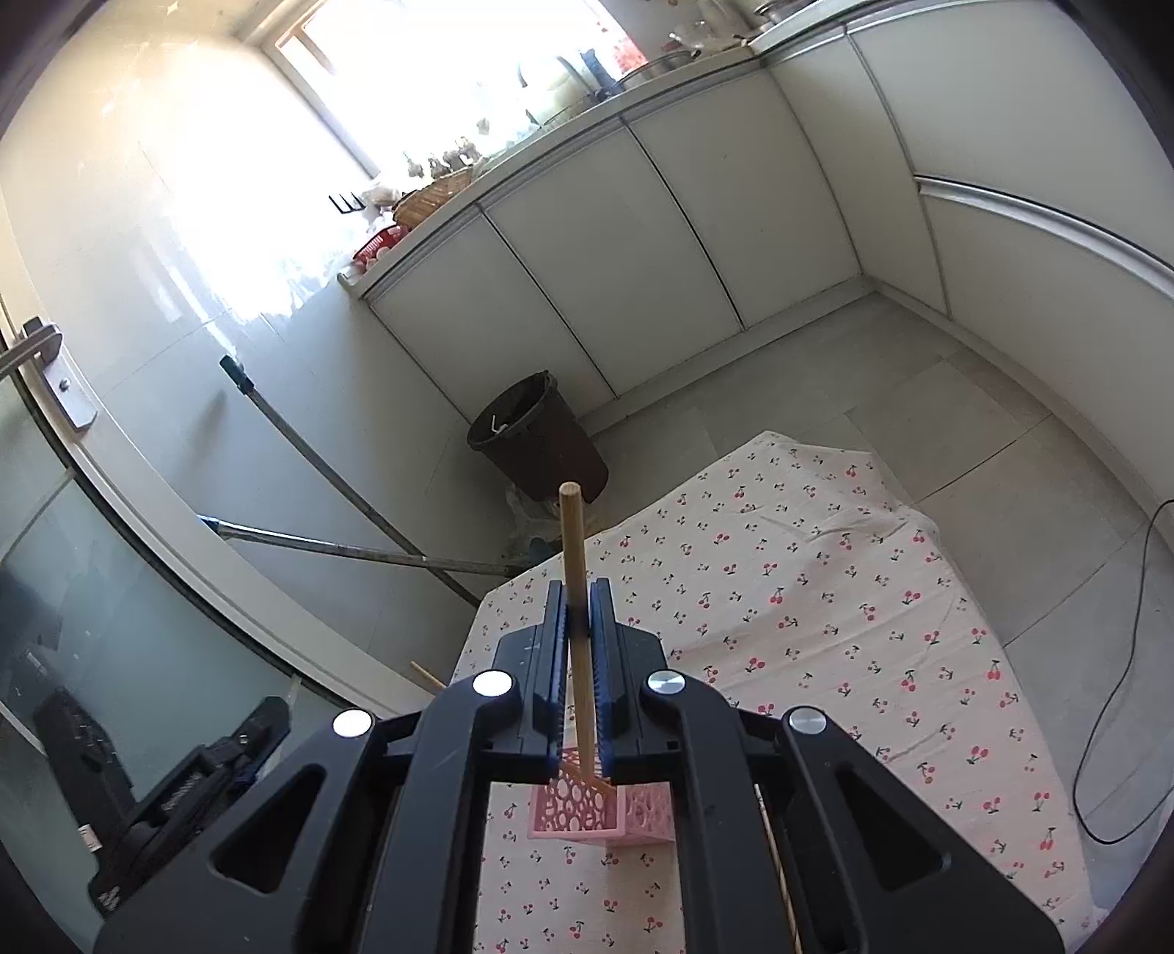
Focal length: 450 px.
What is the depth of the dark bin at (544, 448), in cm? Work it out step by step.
True size ~ 21.5 cm
Edges: (502, 472), (581, 426)
Size in pixels = sqrt((581 - 502)**2 + (472 - 426)**2) = 91 px
Distance = focal length * true size / size in pixels = 450 * 21.5 / 91 = 106.3 cm
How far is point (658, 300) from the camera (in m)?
1.064
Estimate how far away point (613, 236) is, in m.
0.962
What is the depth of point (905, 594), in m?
0.305
